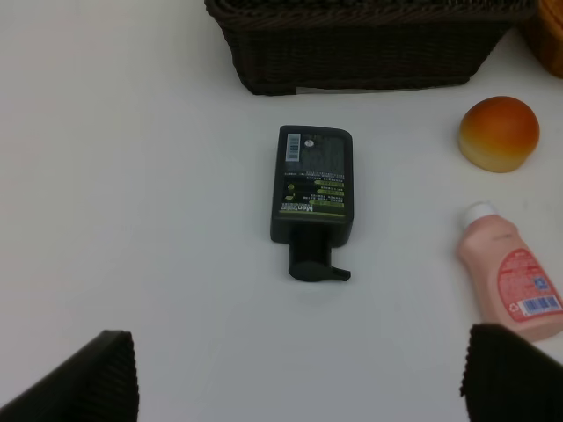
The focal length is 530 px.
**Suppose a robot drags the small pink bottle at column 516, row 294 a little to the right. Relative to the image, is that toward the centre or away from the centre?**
Away from the centre.

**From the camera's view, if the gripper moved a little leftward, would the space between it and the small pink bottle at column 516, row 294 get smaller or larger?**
Larger.

